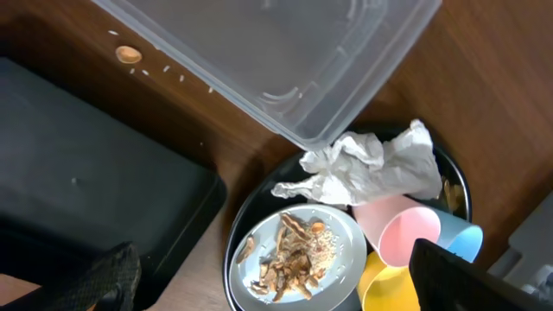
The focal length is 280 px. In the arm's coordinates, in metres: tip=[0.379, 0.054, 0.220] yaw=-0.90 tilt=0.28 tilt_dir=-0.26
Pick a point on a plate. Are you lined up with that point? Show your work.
Plate: at (339, 282)
Spot straight below the gripper: (229, 128)
Gap right in the picture ≈ 0.145 m
Gap up in the picture ≈ -0.227 m
Picture right, in the arm's axes = (cos(yaw), sin(yaw)) = (cos(-0.90), sin(-0.90)) = (0.622, -0.783)
Picture up, in the arm's axes = (-sin(yaw), cos(yaw)) = (0.783, 0.622)
Move = gap right × picture right + gap up × picture up = 0.145 × (0.622, -0.783) + (-0.227) × (0.783, 0.622) = (-0.088, -0.255) m
Target = tip + move = (0.379, 0.054) + (-0.088, -0.255) = (0.291, -0.201) m
Distance to move = √((-0.088)² + (-0.255)²) = 0.270 m
Lined up (within 0.02 m)? 0.270 ≥ 0.02, so no
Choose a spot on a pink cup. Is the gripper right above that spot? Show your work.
Pink cup: at (416, 225)
Spot straight below the gripper: (229, 128)
Gap right in the picture ≈ 0.209 m
Gap up in the picture ≈ -0.113 m
Picture right, in the arm's axes = (cos(yaw), sin(yaw)) = (cos(-0.90), sin(-0.90)) = (0.622, -0.783)
Picture up, in the arm's axes = (-sin(yaw), cos(yaw)) = (0.783, 0.622)
Move = gap right × picture right + gap up × picture up = 0.209 × (0.622, -0.783) + (-0.113) × (0.783, 0.622) = (0.042, -0.234) m
Target = tip + move = (0.379, 0.054) + (0.042, -0.234) = (0.421, -0.180) m
Distance to move = √(0.042² + (-0.234)²) = 0.238 m
Lined up (within 0.02 m)? 0.238 ≥ 0.02, so no
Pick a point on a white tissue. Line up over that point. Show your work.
White tissue: at (365, 169)
Spot straight below the gripper: (229, 128)
Gap right in the picture ≈ 0.151 m
Gap up in the picture ≈ -0.047 m
Picture right, in the arm's axes = (cos(yaw), sin(yaw)) = (cos(-0.90), sin(-0.90)) = (0.622, -0.783)
Picture up, in the arm's axes = (-sin(yaw), cos(yaw)) = (0.783, 0.622)
Move = gap right × picture right + gap up × picture up = 0.151 × (0.622, -0.783) + (-0.047) × (0.783, 0.622) = (0.057, -0.147) m
Target = tip + move = (0.379, 0.054) + (0.057, -0.147) = (0.436, -0.093) m
Distance to move = √(0.057² + (-0.147)²) = 0.158 m
Already lined up (within 0.02 m)? 0.158 ≥ 0.02, so no
